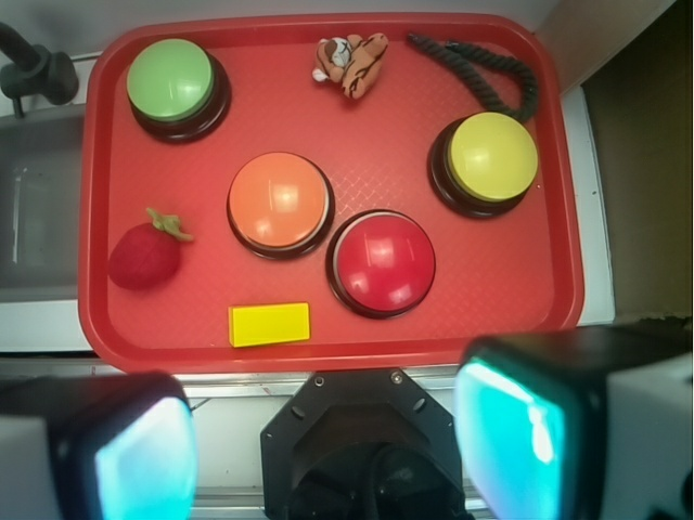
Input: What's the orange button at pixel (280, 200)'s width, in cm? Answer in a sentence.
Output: That'd be about 8 cm.
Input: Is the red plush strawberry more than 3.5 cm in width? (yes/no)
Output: yes
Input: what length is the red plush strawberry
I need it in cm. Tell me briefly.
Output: close to 7 cm
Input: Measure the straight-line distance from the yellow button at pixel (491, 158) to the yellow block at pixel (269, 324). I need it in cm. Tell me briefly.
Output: Somewhere around 21 cm.
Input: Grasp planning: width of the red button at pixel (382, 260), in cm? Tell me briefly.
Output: Just about 8 cm.
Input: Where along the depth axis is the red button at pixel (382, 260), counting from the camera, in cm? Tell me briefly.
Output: Close to 27 cm.
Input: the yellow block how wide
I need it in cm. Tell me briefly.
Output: About 3 cm across.
